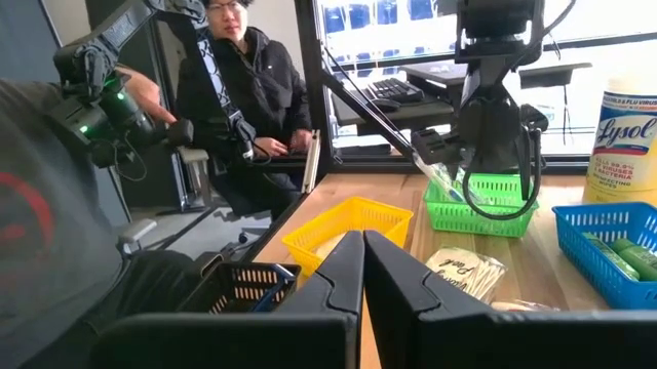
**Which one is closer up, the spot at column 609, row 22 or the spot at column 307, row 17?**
the spot at column 307, row 17

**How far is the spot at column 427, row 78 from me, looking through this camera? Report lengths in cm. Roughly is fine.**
approx. 117 cm

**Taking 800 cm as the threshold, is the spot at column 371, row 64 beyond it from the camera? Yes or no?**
no

